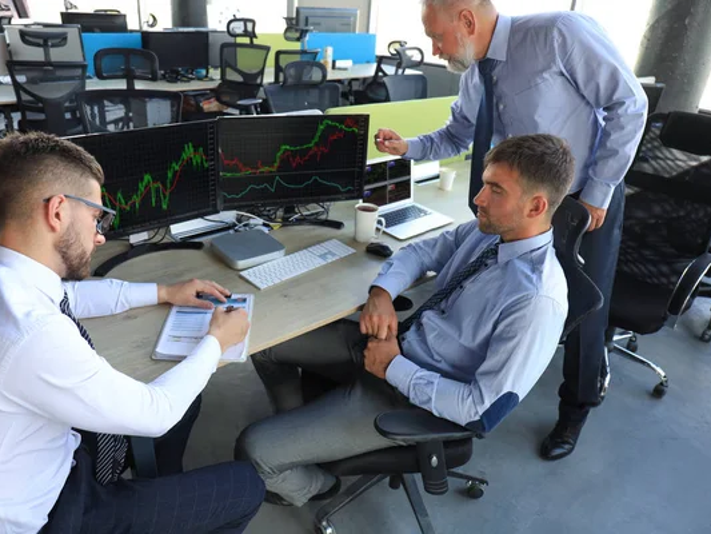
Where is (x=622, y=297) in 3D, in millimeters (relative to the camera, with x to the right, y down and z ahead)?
(1160, 131, 2334)

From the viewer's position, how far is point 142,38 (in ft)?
17.6

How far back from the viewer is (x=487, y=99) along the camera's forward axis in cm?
202

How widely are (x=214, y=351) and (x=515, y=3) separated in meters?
6.59

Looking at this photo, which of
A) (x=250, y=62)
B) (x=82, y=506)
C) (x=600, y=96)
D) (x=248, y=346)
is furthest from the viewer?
(x=250, y=62)

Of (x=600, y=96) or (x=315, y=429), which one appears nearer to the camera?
(x=315, y=429)

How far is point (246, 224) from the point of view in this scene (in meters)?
2.16

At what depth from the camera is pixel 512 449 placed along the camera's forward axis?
2190mm

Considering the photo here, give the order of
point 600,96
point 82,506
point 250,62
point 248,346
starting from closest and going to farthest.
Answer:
point 82,506
point 248,346
point 600,96
point 250,62

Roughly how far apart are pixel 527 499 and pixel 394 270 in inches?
39.6

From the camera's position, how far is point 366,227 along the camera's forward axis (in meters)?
2.08

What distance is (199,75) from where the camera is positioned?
5666 millimetres

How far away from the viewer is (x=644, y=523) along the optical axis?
191 cm

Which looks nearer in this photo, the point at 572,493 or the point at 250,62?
the point at 572,493

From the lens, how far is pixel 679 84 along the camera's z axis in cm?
421

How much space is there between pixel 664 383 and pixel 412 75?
320 centimetres

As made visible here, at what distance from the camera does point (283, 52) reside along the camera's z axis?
5.51 m

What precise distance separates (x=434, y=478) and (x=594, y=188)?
115cm

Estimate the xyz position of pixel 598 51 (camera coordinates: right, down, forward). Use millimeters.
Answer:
(803, -712, 1774)

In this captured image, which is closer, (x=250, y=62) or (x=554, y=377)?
(x=554, y=377)

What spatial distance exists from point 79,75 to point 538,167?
407cm

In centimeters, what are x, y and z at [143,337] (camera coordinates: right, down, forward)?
(-58, 19, 145)

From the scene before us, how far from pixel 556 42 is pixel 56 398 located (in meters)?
1.79
